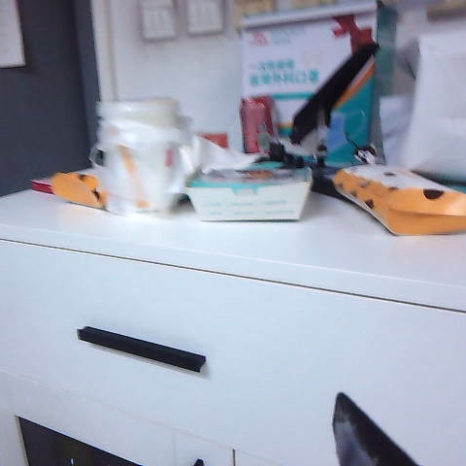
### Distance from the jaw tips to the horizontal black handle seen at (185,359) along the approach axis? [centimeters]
approx. 23.0 cm

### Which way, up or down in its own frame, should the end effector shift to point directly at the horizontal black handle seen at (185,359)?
down

